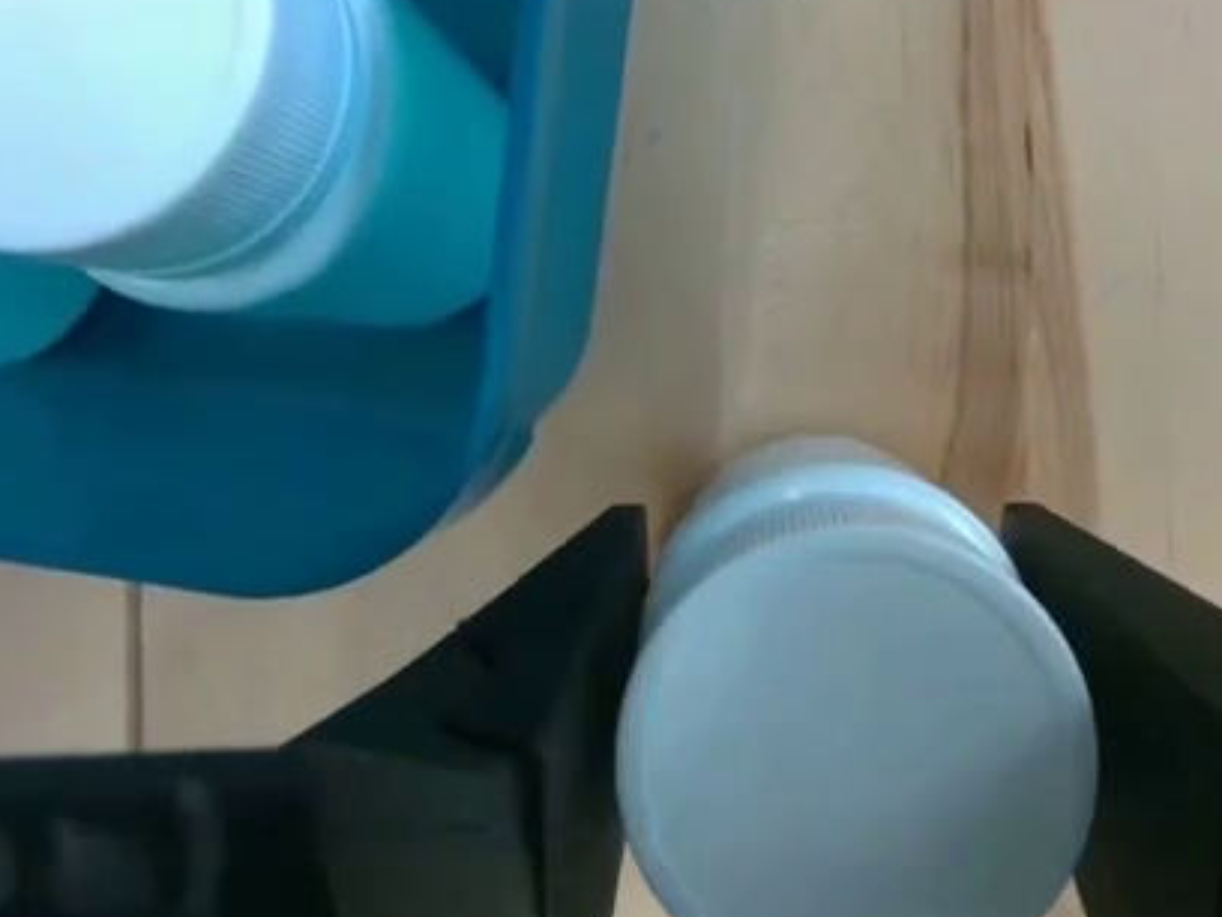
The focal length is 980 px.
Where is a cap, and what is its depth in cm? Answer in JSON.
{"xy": [861, 732], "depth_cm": 7.2}
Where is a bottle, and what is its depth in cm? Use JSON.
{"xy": [142, 94], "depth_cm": 7.1}
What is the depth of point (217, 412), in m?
0.133
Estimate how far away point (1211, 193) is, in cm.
14.0
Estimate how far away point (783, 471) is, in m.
0.097
